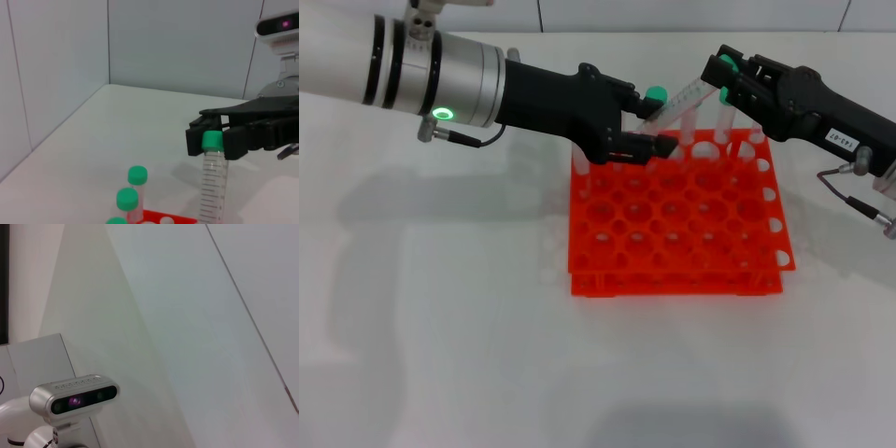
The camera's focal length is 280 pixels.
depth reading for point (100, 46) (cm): 72.0
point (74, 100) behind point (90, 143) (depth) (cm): 9.2
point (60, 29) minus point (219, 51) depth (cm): -19.6
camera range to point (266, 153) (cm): 54.4
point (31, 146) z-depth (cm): 50.3
